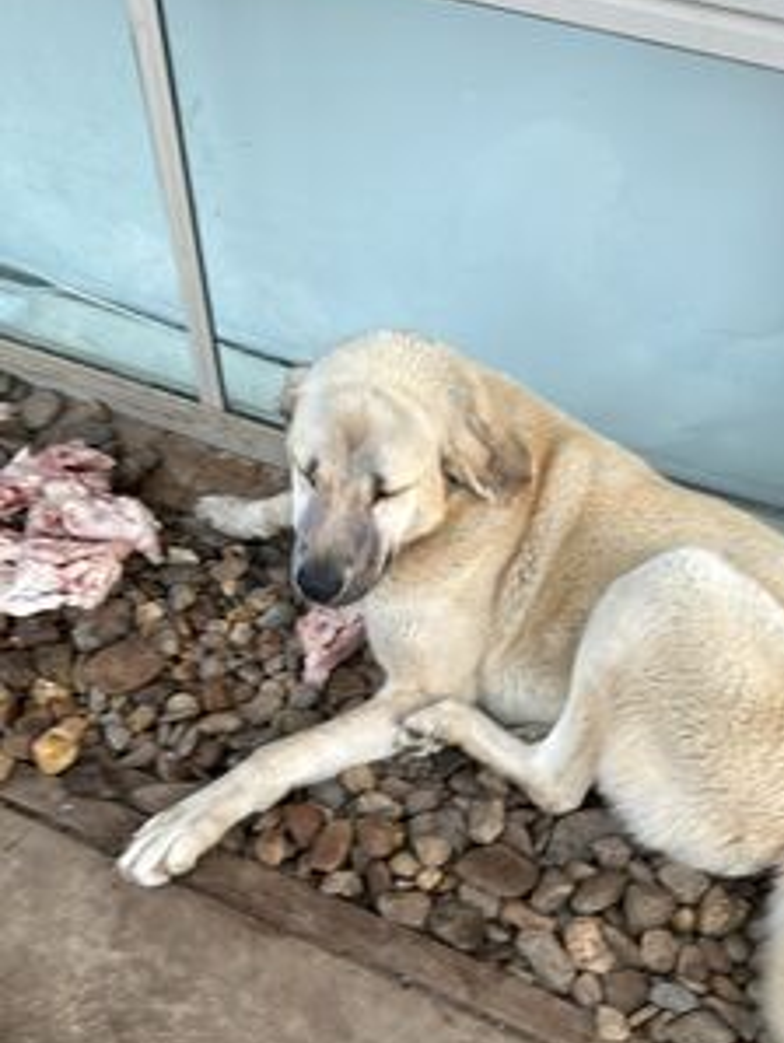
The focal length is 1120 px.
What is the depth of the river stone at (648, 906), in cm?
227.0
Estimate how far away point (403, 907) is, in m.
2.277
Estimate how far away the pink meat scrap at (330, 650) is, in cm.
266.2
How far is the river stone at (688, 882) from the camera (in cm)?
229.3
